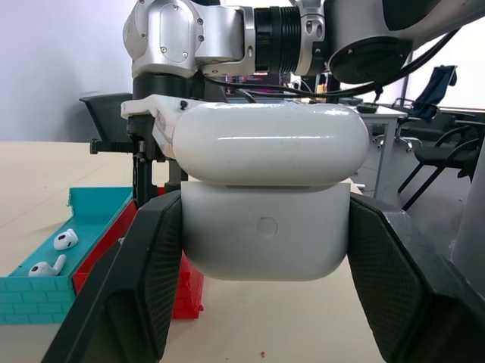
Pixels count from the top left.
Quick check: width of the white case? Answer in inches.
1 inch
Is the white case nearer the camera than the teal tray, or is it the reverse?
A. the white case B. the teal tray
A
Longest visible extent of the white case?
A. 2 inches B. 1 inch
A
